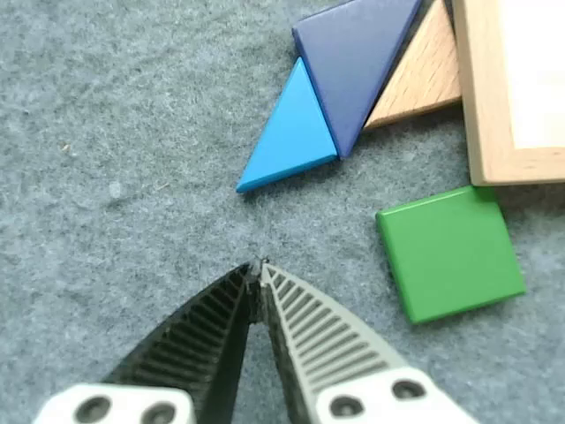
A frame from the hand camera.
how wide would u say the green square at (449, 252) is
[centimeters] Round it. 4 cm.
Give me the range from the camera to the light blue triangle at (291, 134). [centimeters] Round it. 13 cm.
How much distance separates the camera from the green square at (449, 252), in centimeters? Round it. 12 cm.
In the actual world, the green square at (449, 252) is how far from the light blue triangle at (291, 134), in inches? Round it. 2 in.
